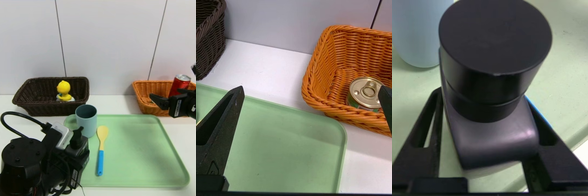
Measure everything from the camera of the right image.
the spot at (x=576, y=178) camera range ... 72 mm.
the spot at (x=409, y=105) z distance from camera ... 174 mm.
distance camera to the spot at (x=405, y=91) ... 180 mm.
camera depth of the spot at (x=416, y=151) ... 73 mm.
